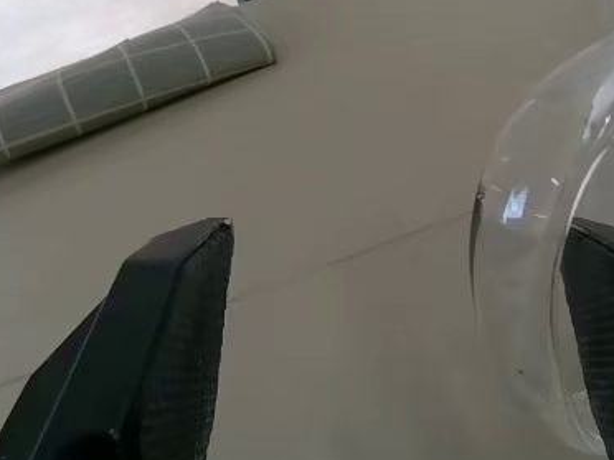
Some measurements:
The front-to-back separation from point [159, 112] back to point [28, 40] is thirty-two centimetres.
